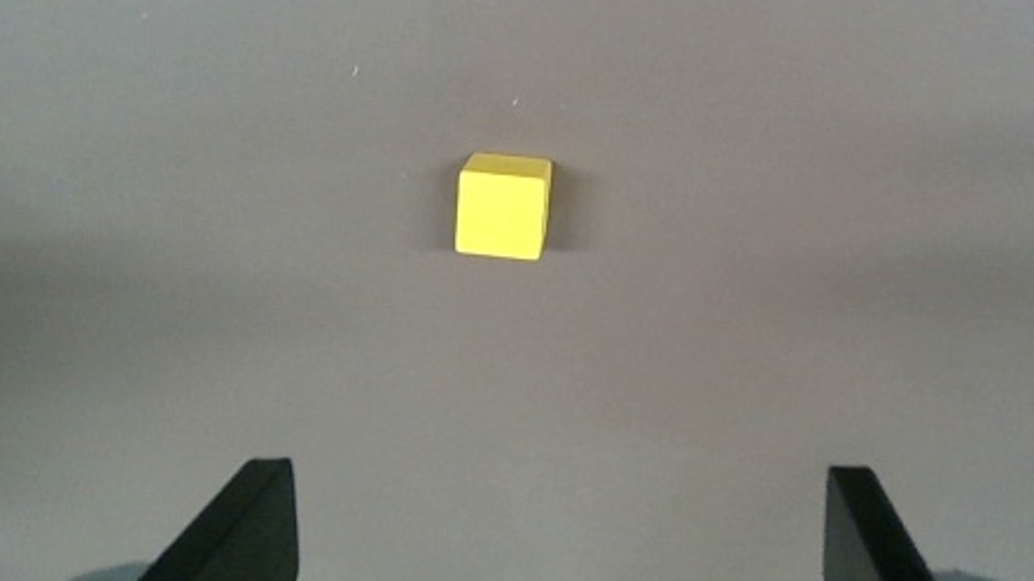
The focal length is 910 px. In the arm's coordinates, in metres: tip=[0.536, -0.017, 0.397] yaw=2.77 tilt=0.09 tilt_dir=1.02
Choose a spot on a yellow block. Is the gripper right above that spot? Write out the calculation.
Yellow block: at (500, 190)
Going straight down, the gripper lands at: (615, 121)
Gap right in the image ≈ -0.066 m
Gap up in the image ≈ -0.032 m
Image right, in the arm's axes = (cos(yaw), sin(yaw)) = (cos(2.77), sin(2.77)) = (-0.932, 0.363)
Image up, in the arm's axes = (-sin(yaw), cos(yaw)) = (-0.363, -0.932)
Move = gap right × image right + gap up × image up = -0.066 × (-0.932, 0.363) + (-0.032) × (-0.363, -0.932) = (0.073, 0.006) m
Target = tip + move = (0.536, -0.017) + (0.073, 0.006) = (0.609, -0.011) m
Distance to move = √(0.073² + 0.006²) = 0.073 m
Lined up (within 0.02 m)? 0.073 ≥ 0.02, so no
